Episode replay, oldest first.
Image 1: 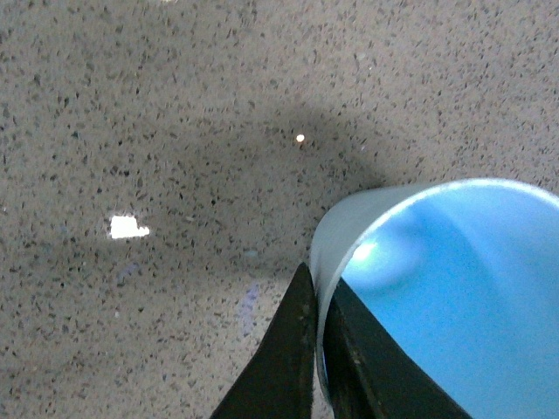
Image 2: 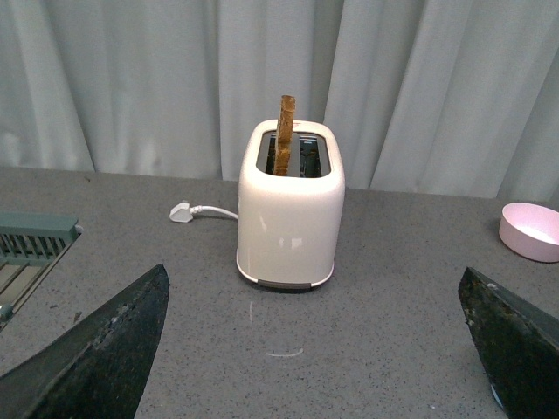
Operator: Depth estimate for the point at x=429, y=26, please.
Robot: 21.3in.
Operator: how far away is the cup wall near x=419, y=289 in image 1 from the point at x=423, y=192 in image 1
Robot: My estimate is 3.7in.
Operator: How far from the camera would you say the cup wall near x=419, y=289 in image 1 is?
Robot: Looks like 6.1in.
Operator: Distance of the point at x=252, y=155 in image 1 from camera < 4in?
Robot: No.
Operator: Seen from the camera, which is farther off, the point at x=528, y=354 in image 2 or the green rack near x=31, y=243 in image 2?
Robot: The green rack near x=31, y=243 in image 2, it's more distant.
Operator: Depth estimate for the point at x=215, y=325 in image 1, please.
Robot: Looks like 6.2in.
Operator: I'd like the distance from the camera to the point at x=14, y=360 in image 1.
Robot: Somewhere near 5.4in.
